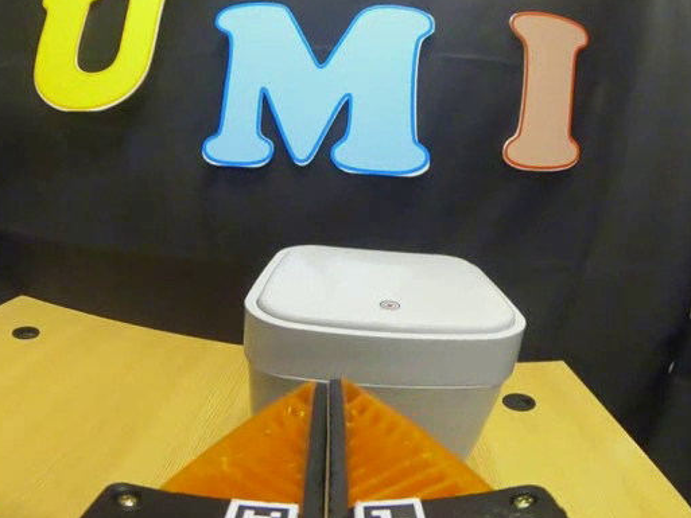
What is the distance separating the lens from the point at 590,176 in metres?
0.664

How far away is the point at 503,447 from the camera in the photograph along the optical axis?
51.5 cm

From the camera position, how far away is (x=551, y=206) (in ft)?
2.241

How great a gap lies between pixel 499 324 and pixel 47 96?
80.0 cm

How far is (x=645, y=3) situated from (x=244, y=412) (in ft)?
3.494

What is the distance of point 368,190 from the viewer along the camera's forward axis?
25.31 inches

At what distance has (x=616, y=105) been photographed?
0.613 meters

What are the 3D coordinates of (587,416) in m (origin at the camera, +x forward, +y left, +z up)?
(0.573, -0.390, -0.304)

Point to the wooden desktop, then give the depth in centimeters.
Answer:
[111, 419], 46.5 centimeters

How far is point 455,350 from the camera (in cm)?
27.3

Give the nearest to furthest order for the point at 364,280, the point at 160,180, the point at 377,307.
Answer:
the point at 377,307 < the point at 364,280 < the point at 160,180

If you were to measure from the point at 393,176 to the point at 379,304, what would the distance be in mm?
383

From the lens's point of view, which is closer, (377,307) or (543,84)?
(377,307)

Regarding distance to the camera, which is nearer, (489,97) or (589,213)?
(489,97)

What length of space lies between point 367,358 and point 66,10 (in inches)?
32.53

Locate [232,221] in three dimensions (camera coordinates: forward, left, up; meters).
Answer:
(0.670, 0.183, 0.067)

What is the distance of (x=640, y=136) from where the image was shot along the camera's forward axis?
62.0cm

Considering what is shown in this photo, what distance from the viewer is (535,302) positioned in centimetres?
74.5
